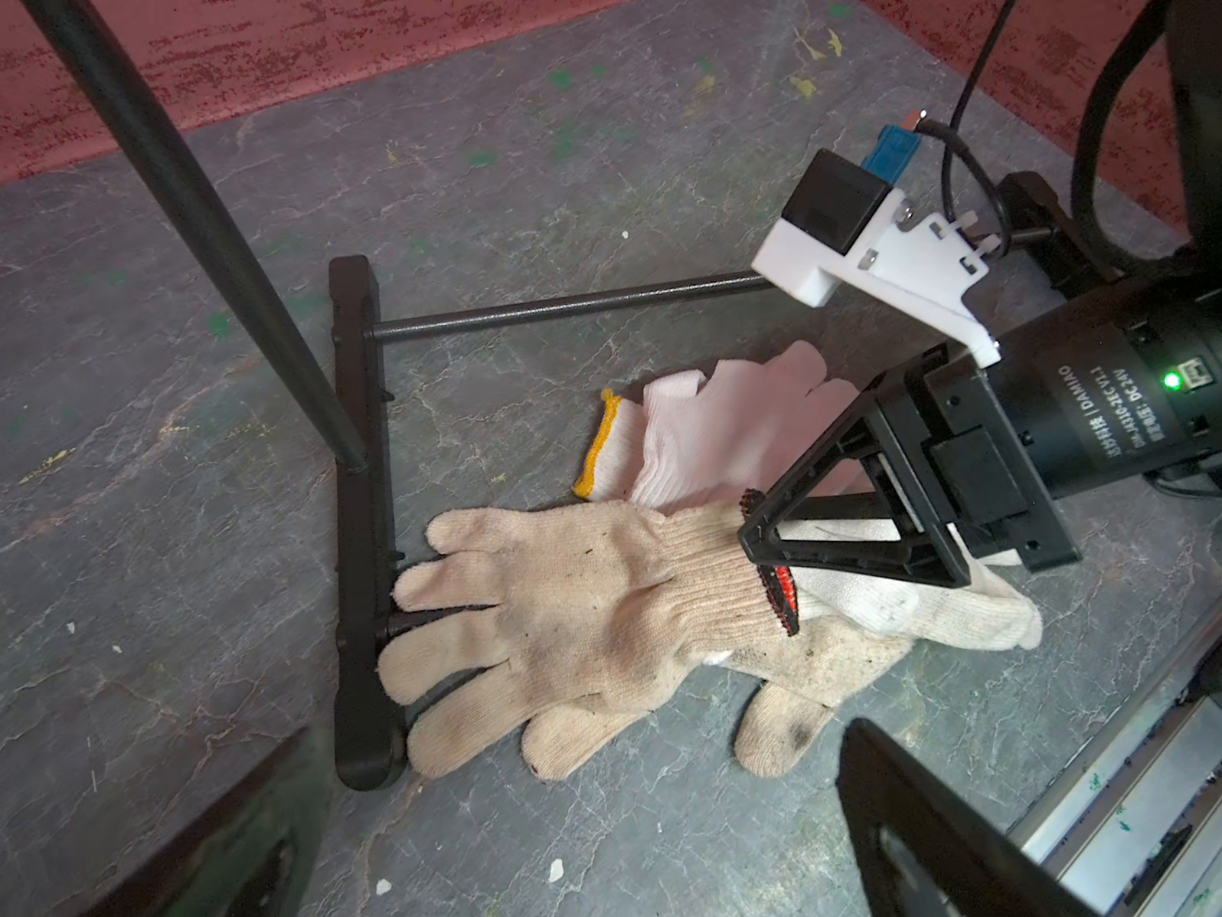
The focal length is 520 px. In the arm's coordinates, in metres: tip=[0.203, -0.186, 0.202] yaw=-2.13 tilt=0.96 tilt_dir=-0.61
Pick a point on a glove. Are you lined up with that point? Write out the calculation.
Glove: pixel (612, 588)
Going straight down, the gripper lands at: (560, 749)
Offset right in the picture ~ 0.027 m
Offset up in the picture ~ 0.072 m
Picture right, in the arm's axes = (cos(yaw), sin(yaw)) = (cos(-2.13), sin(-2.13)) = (-0.531, -0.848)
Picture up, in the arm's axes = (-sin(yaw), cos(yaw)) = (0.848, -0.531)
Move = offset right * picture right + offset up * picture up = 0.027 * (-0.531, -0.848) + 0.072 * (0.848, -0.531) = (0.047, -0.061) m
New position = tip + move = (0.203, -0.186) + (0.047, -0.061) = (0.250, -0.247) m
Distance to move = sqrt(0.047**2 + (-0.061)**2) = 0.077 m
Lined up (within 0.02 m)? 0.077 >= 0.02, so no
